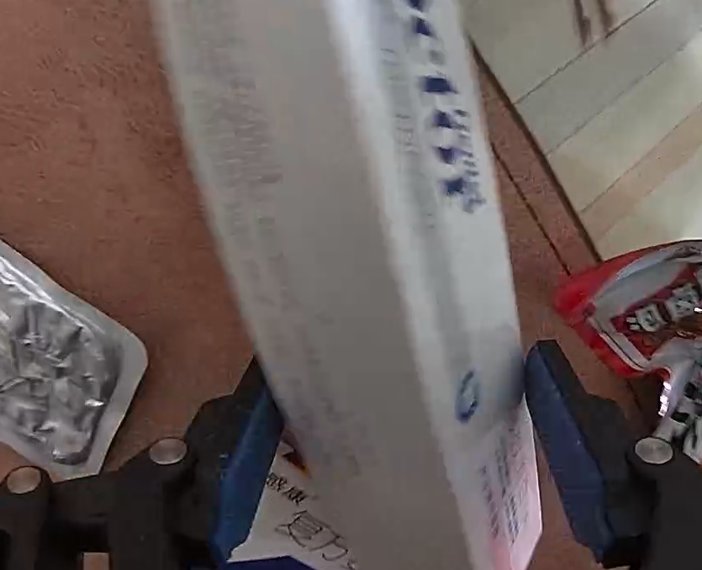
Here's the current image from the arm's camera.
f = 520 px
Give an estimate of the distance between pixel 80,414 and pixel 165,458.
A) 0.087 m
B) 0.041 m
Answer: A) 0.087 m
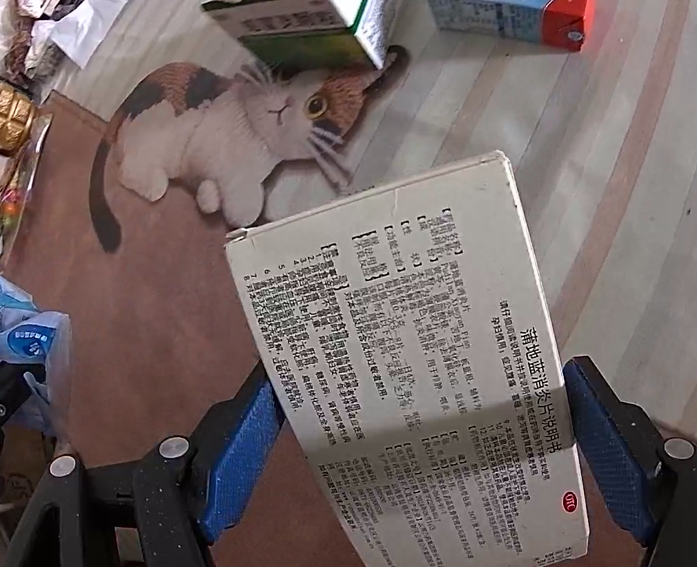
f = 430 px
Give an estimate of the distance between pixel 671,168 and pixel 437,20.
A) 0.046 m
B) 0.084 m
C) 0.152 m
Answer: C) 0.152 m
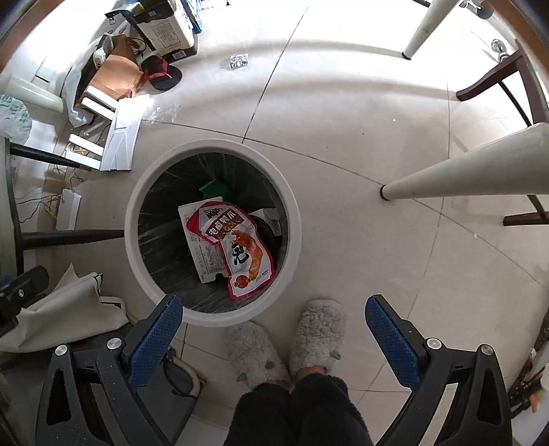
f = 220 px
Give an estimate of the distance between pixel 253,281 and pixel 261,49.
A) 0.646 m
B) 1.305 m
Answer: A) 0.646 m
